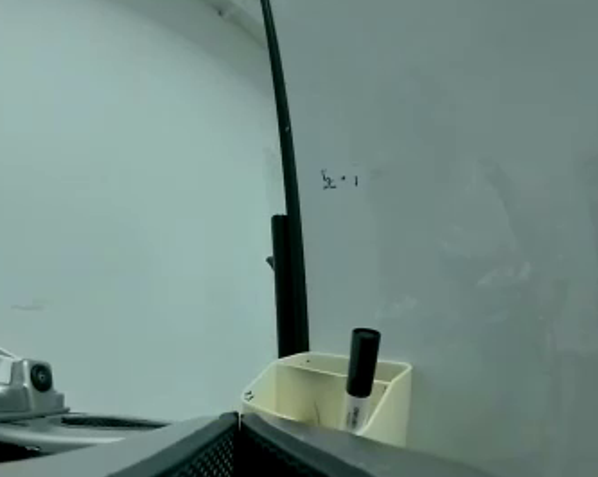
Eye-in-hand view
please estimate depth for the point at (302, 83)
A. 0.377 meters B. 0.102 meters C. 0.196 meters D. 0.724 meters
A. 0.377 meters
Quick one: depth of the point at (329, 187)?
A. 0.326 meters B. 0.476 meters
A. 0.326 meters
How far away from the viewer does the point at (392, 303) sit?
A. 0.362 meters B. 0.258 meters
B. 0.258 meters
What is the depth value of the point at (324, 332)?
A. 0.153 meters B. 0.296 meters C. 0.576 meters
B. 0.296 meters
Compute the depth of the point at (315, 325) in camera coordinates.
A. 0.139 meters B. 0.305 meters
B. 0.305 meters
